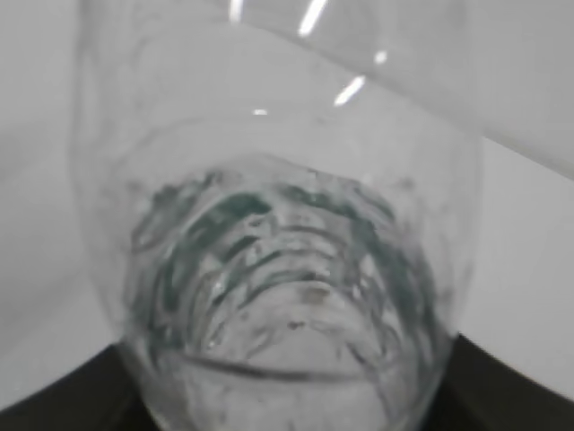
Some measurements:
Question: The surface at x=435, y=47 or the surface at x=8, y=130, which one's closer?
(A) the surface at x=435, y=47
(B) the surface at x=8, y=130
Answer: (B) the surface at x=8, y=130

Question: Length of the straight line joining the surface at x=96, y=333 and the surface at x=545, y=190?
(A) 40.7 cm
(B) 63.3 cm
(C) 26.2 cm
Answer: (A) 40.7 cm

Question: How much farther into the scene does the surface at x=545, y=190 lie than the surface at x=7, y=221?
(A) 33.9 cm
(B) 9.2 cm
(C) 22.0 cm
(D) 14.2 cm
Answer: (D) 14.2 cm

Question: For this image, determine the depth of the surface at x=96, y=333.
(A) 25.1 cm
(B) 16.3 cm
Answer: (A) 25.1 cm

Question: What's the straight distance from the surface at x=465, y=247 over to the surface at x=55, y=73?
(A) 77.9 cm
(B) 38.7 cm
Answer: (B) 38.7 cm

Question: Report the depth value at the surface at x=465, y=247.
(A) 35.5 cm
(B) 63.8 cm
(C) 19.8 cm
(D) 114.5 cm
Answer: (A) 35.5 cm

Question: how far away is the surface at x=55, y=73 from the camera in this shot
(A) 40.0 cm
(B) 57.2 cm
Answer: (A) 40.0 cm

